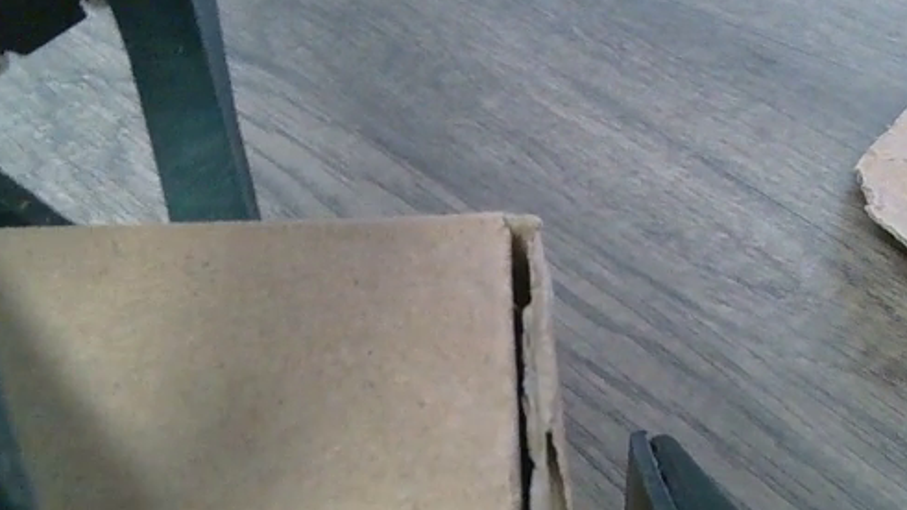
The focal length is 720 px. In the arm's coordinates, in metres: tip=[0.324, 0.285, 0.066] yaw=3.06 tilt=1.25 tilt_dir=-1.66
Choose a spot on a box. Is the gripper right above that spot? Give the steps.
Box: pixel (292, 431)
Going straight down, the gripper lands at: (557, 478)
Error right in the image ≈ -0.022 m
Error up in the image ≈ -0.017 m (measured parallel to the ground, though from here the point appears above the landing spot)
Image right, in the arm's axes = (cos(yaw), sin(yaw)) = (cos(3.06), sin(3.06)) = (-0.997, 0.082)
Image up, in the arm's axes = (-sin(yaw), cos(yaw)) = (-0.082, -0.997)
Move = error right × image right + error up × image up = -0.022 × (-0.997, 0.082) + (-0.017) × (-0.082, -0.997) = (0.023, 0.015) m
Goal = tip + move = (0.324, 0.285) + (0.023, 0.015) = (0.347, 0.300) m
Distance to move = √(0.023² + 0.015²) = 0.027 m
Lined up (within 0.02 m)? 0.027 ≥ 0.02, so no
